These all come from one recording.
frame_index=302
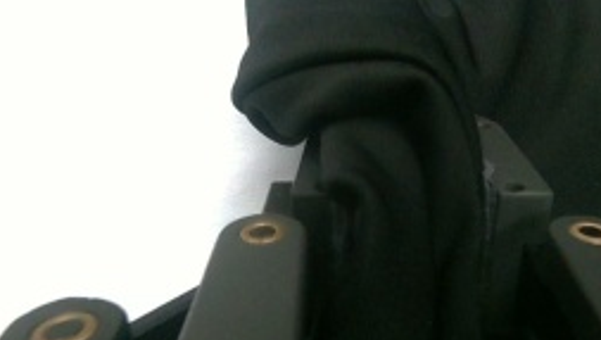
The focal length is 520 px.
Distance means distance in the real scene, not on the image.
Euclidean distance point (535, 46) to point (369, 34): 9 cm.
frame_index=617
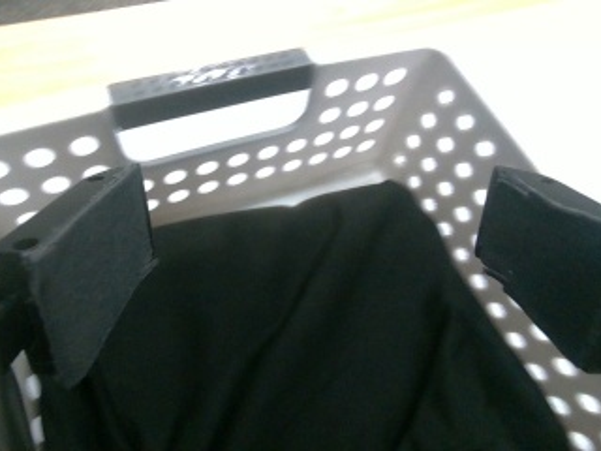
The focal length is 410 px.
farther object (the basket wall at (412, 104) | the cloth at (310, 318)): The basket wall.
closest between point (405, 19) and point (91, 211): Point (91, 211).
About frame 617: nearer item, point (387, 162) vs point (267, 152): Point (267, 152).
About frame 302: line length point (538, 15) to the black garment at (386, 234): 12 cm.
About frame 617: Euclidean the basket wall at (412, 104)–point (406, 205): 5 cm.
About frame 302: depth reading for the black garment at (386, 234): 8 cm.
